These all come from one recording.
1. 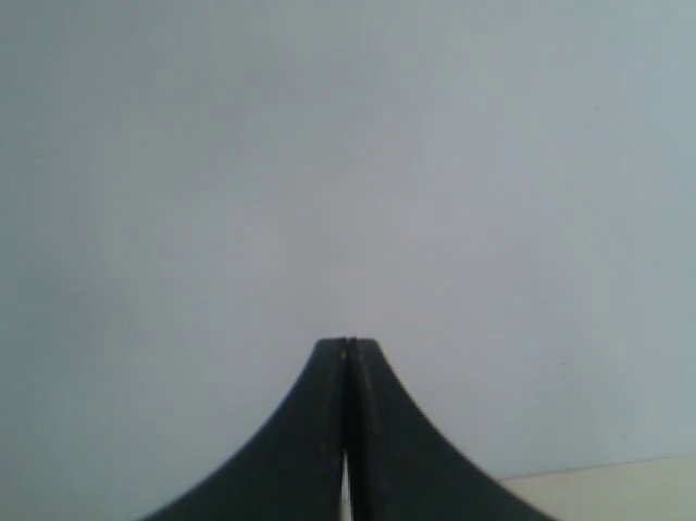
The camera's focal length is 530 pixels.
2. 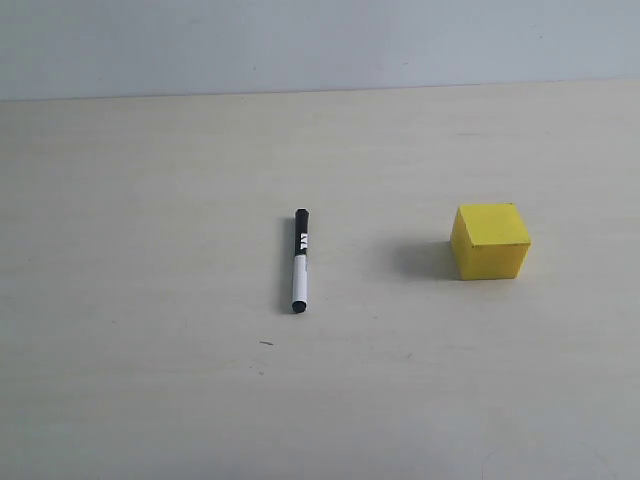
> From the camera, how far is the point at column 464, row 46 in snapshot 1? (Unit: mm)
Relative to the camera, the point at column 464, row 46 in snapshot 1 sits at a depth of 677 millimetres.
